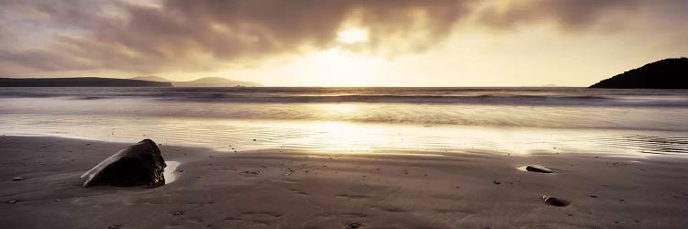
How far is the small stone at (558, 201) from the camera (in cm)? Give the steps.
Edge pixels: (542, 198), (570, 204)
True span ≈ 32.7 cm
Span in pixels = √((570 − 542)² + (204 − 198)²) = 29 px
Focal length ≈ 350 px
Depth = focal length × true span / span in pixels = 350 × 32.7 / 29 = 394.7 cm
